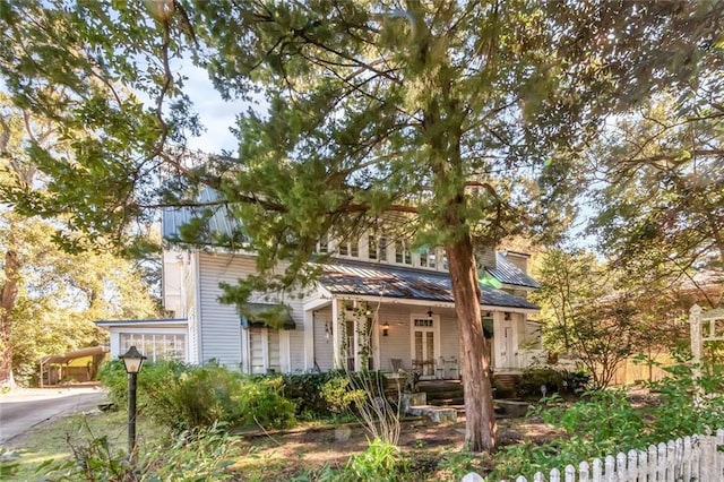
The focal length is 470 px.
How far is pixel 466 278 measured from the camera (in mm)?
7754

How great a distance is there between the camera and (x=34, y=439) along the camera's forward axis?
9.86 metres

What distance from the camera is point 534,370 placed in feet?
51.9

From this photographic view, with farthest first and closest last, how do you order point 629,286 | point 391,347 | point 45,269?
1. point 45,269
2. point 391,347
3. point 629,286

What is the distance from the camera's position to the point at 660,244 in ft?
27.8

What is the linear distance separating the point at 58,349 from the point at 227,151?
22857 mm

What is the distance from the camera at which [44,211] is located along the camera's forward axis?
218 inches

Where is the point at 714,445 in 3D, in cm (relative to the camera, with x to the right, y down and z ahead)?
(291, 169, 384)

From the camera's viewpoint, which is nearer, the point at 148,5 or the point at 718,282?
the point at 148,5

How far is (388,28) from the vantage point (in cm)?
523

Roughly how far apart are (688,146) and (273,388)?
29.1 ft

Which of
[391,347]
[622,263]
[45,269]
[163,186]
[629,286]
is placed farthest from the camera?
[45,269]

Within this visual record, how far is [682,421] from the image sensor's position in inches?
158

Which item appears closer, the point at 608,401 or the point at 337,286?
the point at 608,401

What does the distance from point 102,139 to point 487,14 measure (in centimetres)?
489

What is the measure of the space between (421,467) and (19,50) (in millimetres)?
6745

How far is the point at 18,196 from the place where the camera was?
5363 mm

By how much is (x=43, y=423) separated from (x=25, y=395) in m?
11.3

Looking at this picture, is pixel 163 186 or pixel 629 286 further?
pixel 629 286

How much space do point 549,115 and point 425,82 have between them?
2538 millimetres

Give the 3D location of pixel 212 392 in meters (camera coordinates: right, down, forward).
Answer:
(-2.91, 2.93, 9.03)

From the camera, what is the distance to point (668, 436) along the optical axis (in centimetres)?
395

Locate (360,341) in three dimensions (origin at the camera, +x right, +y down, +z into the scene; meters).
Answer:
(-0.05, 3.04, 14.13)
